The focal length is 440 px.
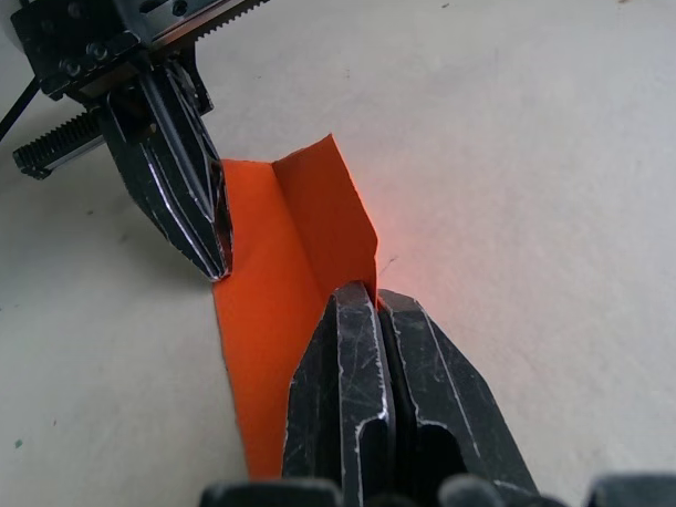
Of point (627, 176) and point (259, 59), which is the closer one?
point (627, 176)

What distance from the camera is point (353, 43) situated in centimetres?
21.6

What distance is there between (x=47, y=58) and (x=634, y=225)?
185 millimetres

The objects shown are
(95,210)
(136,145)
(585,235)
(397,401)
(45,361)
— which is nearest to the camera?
(397,401)

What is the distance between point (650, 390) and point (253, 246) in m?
0.124

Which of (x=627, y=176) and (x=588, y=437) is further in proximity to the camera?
(x=627, y=176)

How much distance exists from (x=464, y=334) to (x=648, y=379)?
0.042 metres

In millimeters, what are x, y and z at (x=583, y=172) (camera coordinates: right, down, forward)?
(76, -25, 132)

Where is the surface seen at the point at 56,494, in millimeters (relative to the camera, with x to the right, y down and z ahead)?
(-89, 76, 137)

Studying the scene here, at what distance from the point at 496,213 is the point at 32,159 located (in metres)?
0.174

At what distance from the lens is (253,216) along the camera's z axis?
0.542 ft

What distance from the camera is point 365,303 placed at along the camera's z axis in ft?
0.268

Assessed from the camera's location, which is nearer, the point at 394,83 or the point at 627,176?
the point at 627,176

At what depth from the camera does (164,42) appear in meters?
0.143

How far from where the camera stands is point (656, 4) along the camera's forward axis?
16.2cm

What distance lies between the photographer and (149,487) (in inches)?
5.04

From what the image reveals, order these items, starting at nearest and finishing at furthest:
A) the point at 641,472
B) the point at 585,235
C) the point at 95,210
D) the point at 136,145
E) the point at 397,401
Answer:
the point at 397,401
the point at 641,472
the point at 585,235
the point at 136,145
the point at 95,210

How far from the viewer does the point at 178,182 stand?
0.146 metres

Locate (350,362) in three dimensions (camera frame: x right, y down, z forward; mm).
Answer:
(2, 17, 67)

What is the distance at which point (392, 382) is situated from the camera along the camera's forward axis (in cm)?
6.7

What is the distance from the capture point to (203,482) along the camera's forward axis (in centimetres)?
12.3

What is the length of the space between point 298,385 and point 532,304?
7.5 cm

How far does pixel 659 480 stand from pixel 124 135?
0.525 feet
